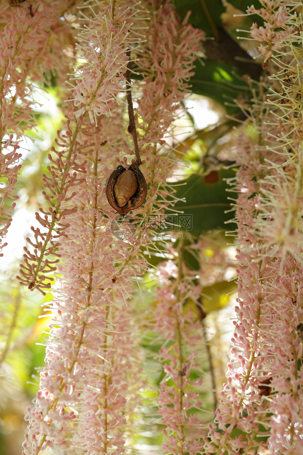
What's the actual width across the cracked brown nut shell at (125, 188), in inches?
1.0 inches
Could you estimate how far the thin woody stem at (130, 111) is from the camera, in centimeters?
34.3 centimeters
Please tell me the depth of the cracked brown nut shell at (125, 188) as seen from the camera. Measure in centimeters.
32.8 centimeters
